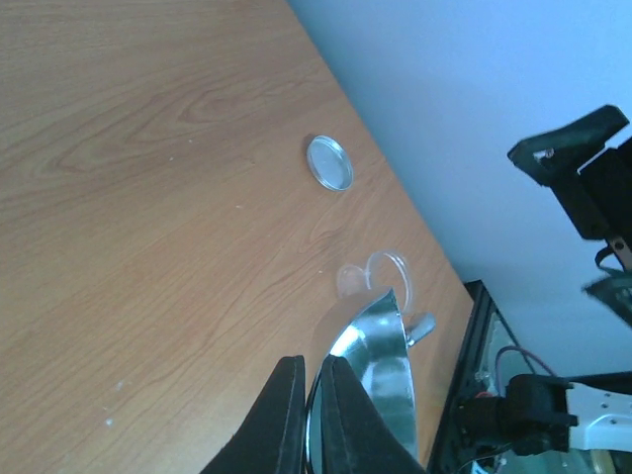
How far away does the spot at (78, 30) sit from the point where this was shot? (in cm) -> 36.6 centimeters.
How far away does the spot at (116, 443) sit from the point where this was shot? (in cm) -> 27.3 centimeters.
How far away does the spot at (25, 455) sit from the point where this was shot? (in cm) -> 23.8 centimeters.
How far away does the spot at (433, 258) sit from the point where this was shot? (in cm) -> 70.7 centimeters.
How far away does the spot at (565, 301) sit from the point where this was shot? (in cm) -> 74.4 centimeters.
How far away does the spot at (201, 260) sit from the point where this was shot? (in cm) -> 37.3 centimeters.
